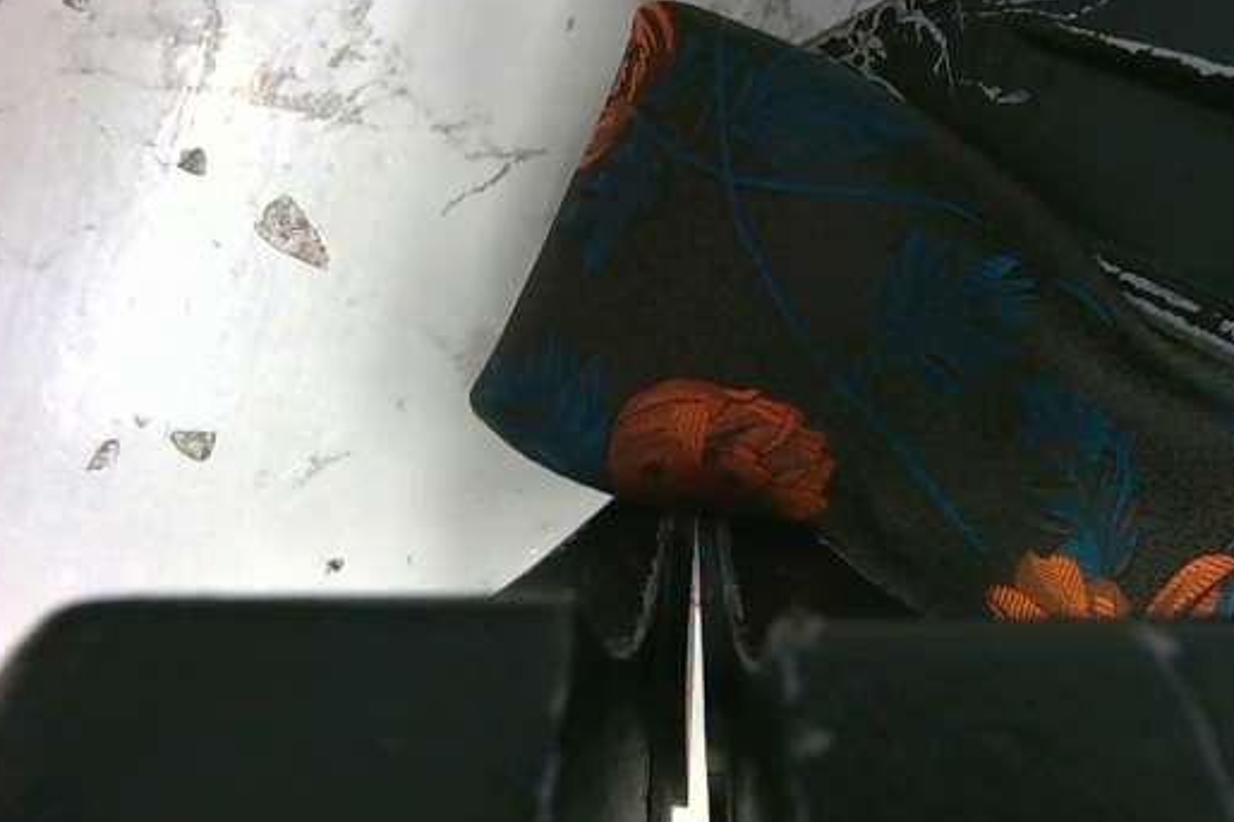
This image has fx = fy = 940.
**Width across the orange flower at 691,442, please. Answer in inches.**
Close to 0.5 inches.

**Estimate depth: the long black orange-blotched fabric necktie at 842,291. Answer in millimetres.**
107 millimetres.

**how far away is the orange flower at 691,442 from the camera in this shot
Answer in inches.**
It's about 4.1 inches away.

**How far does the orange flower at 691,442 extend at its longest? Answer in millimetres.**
About 25 millimetres.

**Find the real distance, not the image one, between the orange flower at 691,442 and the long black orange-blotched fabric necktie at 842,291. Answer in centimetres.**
I get 2.4 centimetres.

